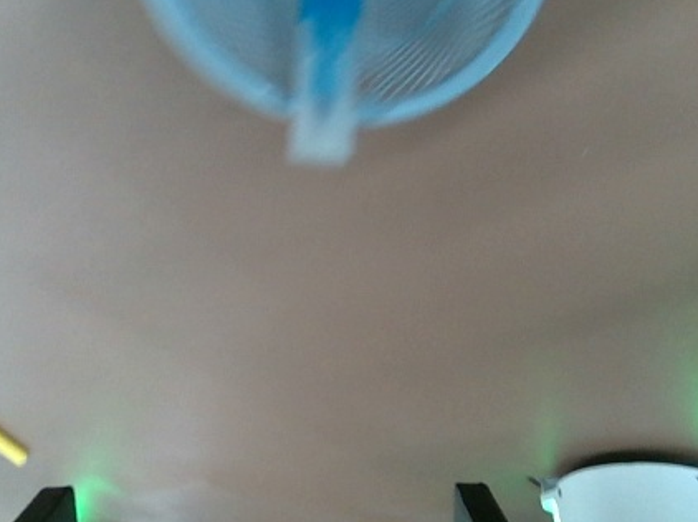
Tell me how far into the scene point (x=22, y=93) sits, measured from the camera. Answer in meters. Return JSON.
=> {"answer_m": 0.306}
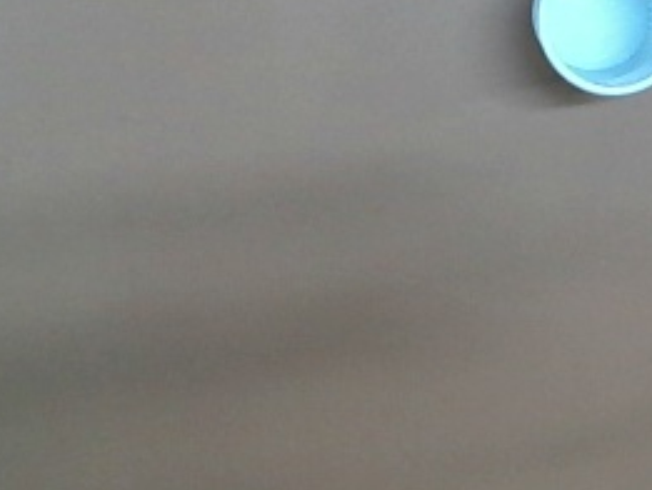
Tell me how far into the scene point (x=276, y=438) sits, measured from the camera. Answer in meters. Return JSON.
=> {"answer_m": 0.732}
